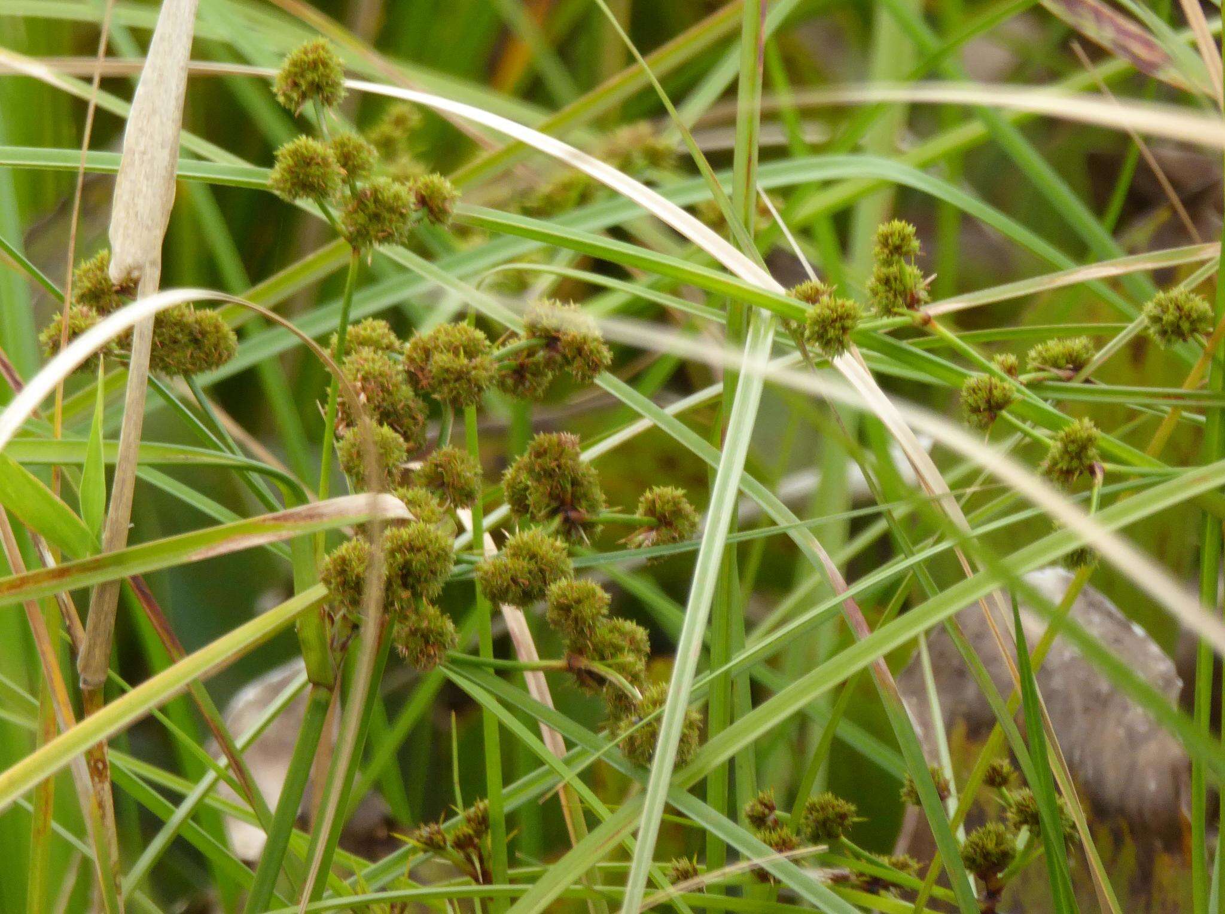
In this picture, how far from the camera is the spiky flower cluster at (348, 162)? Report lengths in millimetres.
About 249mm from the camera.
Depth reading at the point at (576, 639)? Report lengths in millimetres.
The point at (576, 639) sits about 243mm away.
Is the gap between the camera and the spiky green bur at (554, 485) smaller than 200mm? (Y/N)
N
